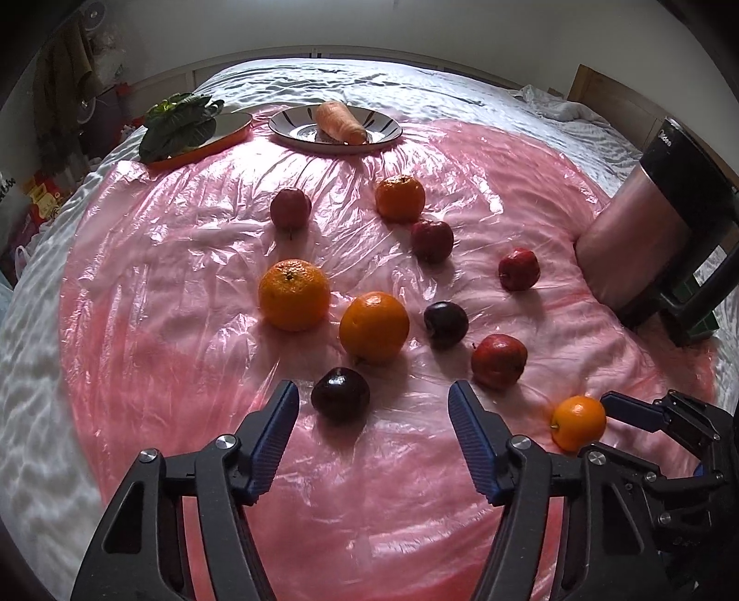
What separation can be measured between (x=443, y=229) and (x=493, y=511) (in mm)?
186

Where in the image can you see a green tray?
[702, 319]

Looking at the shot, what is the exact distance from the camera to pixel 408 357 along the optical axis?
0.543ft

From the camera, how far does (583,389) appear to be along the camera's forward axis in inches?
6.00

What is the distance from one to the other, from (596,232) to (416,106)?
0.419m

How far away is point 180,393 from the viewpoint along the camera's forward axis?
12.3 centimetres

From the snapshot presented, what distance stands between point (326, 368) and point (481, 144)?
412 mm

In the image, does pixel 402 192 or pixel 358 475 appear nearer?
pixel 358 475

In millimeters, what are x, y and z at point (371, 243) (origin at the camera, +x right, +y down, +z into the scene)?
(0, -52, 212)

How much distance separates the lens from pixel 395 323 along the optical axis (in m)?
0.152

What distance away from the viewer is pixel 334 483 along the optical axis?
0.369ft

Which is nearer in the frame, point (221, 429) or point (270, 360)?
point (221, 429)

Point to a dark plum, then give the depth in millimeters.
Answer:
(340, 392), 132 millimeters

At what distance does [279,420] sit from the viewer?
0.092 m

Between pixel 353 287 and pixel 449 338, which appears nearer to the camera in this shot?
pixel 449 338

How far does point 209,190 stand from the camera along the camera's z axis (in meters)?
0.208

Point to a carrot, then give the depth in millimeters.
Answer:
(340,122), 279 millimeters

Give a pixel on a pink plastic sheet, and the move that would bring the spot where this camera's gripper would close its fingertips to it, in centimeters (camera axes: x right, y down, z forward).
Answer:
[184,287], offset (-12.3, -5.1, 2.8)

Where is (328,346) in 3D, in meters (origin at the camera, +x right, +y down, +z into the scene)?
(-0.025, 0.020, 0.162)

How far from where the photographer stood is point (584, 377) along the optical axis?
0.521ft

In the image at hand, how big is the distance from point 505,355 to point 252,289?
0.159 metres
